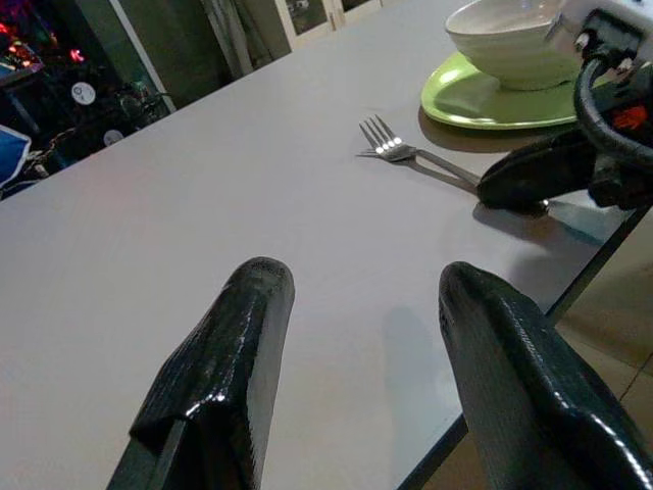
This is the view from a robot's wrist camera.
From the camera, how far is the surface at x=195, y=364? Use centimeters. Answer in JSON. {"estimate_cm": 6.3}
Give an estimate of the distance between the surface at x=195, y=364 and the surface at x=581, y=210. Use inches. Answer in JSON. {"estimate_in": 9.5}
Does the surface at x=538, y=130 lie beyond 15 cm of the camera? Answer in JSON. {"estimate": true}
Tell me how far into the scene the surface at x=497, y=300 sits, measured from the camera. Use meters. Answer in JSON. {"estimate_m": 0.075}
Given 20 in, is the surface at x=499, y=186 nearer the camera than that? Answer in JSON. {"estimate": true}
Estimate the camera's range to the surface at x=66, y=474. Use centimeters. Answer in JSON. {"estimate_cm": 19.9}
